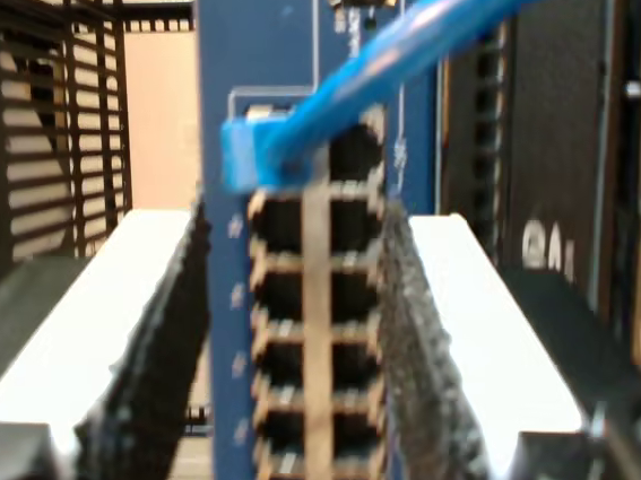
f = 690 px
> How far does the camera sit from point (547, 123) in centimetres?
11.7 centimetres.
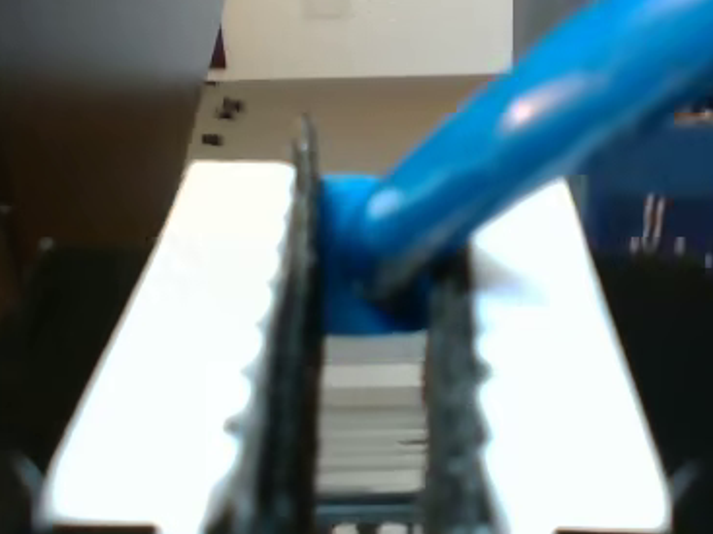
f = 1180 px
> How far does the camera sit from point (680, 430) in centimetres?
7.6 centimetres.
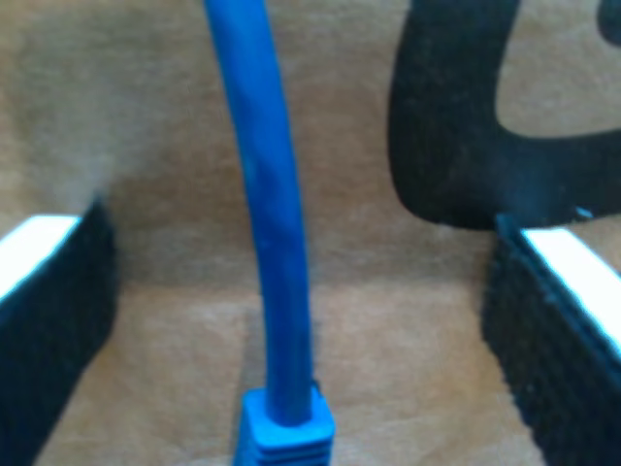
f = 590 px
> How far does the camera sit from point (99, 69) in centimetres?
8.7 centimetres.
